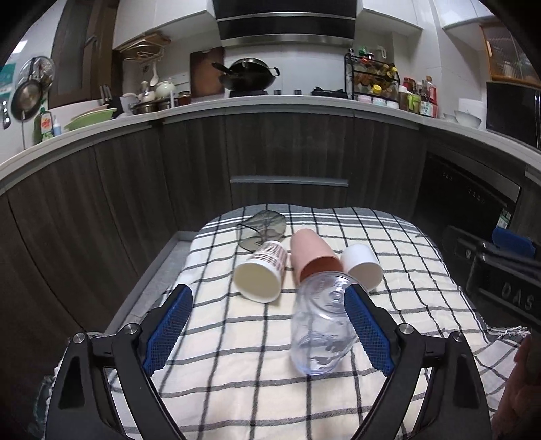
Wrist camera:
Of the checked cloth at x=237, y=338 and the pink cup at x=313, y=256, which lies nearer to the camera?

the checked cloth

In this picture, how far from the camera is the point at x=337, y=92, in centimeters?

about 91.0 cm

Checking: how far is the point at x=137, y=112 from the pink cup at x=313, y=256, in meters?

about 1.643 m

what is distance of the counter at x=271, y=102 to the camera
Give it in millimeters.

about 789 mm

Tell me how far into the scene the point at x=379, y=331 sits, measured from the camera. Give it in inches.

about 2.8 in

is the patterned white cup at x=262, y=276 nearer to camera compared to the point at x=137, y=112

yes

